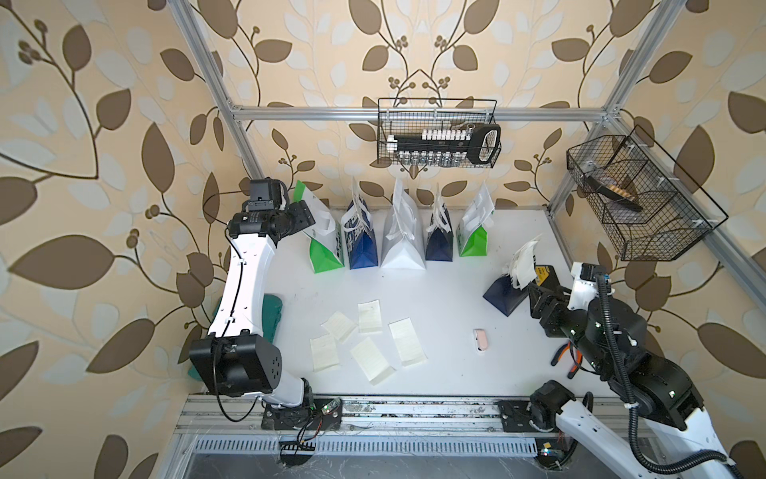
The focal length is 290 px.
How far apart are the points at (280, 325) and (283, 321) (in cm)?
1.6
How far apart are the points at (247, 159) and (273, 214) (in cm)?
62.2
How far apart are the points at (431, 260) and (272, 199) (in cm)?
61.6
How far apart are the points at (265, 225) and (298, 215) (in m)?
0.18
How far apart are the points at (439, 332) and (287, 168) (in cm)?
81.1
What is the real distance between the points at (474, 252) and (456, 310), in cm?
24.4
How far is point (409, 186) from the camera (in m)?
1.18
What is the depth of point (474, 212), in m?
0.99
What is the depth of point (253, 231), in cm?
52.2
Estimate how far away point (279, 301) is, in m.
0.95
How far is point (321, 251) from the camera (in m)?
1.00
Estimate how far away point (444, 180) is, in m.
1.16
